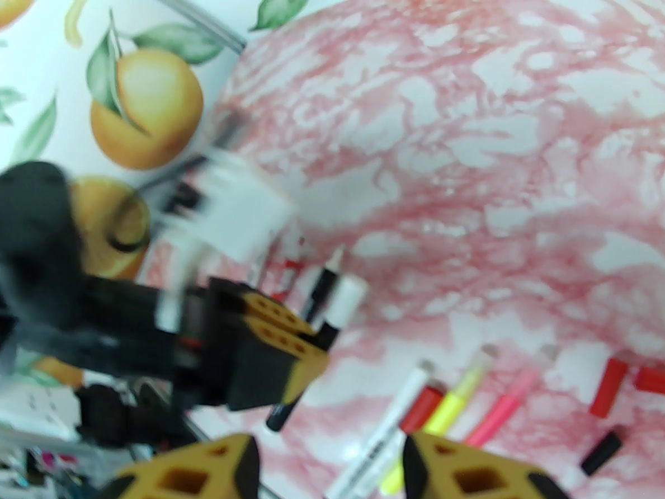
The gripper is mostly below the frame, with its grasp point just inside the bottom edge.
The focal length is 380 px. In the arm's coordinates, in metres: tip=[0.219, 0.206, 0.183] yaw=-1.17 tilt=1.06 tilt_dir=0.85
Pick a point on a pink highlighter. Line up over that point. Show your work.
Pink highlighter: pixel (506, 406)
Where the gripper would land: (493, 428)
Gap right in the picture ≈ 0.010 m
Gap up in the picture ≈ 0.013 m
Picture right, in the arm's axes = (cos(yaw), sin(yaw)) = (cos(-1.17), sin(-1.17)) = (0.390, -0.921)
Picture up, in the arm's axes = (-sin(yaw), cos(yaw)) = (0.921, 0.390)
Move = gap right × picture right + gap up × picture up = 0.010 × (0.390, -0.921) + 0.013 × (0.921, 0.390) = (0.016, -0.004) m
Target = tip + move = (0.219, 0.206) + (0.016, -0.004) = (0.235, 0.202) m
Length of the move = √(0.016² + (-0.004)²) = 0.016 m
Lined up before the move (within 0.02 m)? 0.016 < 0.02, so yes
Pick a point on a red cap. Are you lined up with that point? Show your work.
Red cap: pixel (615, 371)
Where the gripper would land: (493, 428)
Gap right in the picture ≈ 0.088 m
Gap up in the picture ≈ 0.020 m
Picture right, in the arm's axes = (cos(yaw), sin(yaw)) = (cos(-1.17), sin(-1.17)) = (0.390, -0.921)
Picture up, in the arm's axes = (-sin(yaw), cos(yaw)) = (0.921, 0.390)
Move = gap right × picture right + gap up × picture up = 0.088 × (0.390, -0.921) + 0.020 × (0.921, 0.390) = (0.053, -0.073) m
Target = tip + move = (0.219, 0.206) + (0.053, -0.073) = (0.272, 0.133) m
Length of the move = √(0.053² + (-0.073)²) = 0.090 m
Lined up (within 0.02 m)? 0.090 ≥ 0.02, so no
